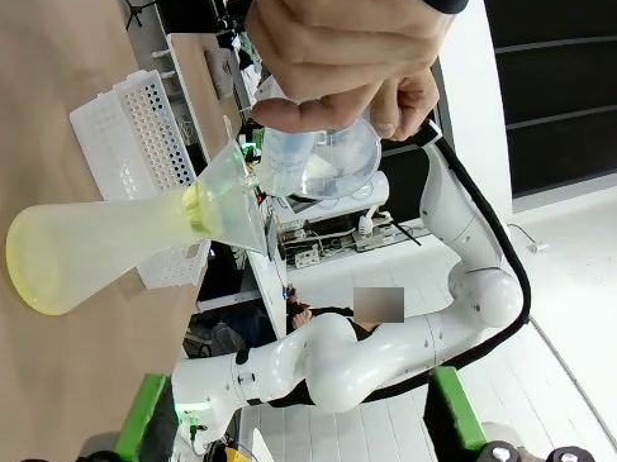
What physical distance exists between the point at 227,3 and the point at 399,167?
241.8 cm

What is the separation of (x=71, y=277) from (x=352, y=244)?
4794 mm

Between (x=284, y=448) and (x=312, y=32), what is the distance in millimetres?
3309

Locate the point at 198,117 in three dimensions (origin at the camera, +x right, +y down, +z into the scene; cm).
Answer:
(-42.2, -44.2, 169.8)

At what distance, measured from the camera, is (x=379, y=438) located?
9.493 ft

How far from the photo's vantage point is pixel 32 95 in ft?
1.406

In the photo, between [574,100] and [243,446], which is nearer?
[243,446]

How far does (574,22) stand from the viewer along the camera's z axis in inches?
158.48

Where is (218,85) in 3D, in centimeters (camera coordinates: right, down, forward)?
(-45.2, -74.3, 222.3)

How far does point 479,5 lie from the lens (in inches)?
148.12

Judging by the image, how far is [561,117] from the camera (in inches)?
177.62

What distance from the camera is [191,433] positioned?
830 millimetres

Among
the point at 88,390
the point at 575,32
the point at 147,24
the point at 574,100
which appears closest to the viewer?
the point at 88,390

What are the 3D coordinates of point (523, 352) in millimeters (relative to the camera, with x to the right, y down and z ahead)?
(1643, 905, 3139)

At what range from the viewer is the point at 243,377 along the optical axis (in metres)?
0.827

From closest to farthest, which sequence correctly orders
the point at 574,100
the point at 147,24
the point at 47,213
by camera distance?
the point at 47,213 → the point at 147,24 → the point at 574,100

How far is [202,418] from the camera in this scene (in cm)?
83.9

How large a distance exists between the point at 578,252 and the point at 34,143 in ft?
14.920

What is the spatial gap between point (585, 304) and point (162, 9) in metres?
4.628

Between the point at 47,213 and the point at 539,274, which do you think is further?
the point at 539,274

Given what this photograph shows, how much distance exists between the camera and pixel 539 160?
15.553ft

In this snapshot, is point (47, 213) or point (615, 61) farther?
point (615, 61)

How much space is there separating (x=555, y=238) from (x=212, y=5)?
4.012 metres
